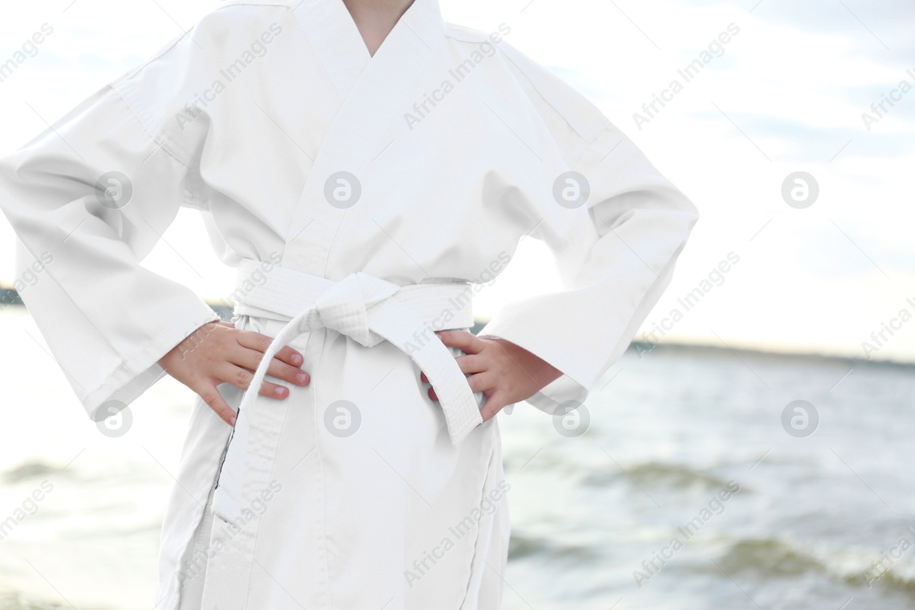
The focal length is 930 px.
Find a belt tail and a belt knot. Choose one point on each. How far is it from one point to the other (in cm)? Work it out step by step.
Belt tail: pixel (429, 363), depth ≈ 88.0 cm
Belt knot: pixel (354, 306), depth ≈ 84.7 cm
Gap across the image ≈ 8.6 cm
Depth gap = 88.0 − 84.7 = 3.3 cm
Distance = √(gap across the image² + depth gap²) = √(8.6² + 3.3²) = 9.2 cm
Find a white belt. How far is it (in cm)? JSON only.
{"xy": [369, 325], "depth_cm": 86.6}
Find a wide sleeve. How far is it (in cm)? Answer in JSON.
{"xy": [597, 248], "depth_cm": 103.0}
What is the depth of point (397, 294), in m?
0.90
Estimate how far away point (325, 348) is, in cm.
88.7
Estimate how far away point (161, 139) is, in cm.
88.6
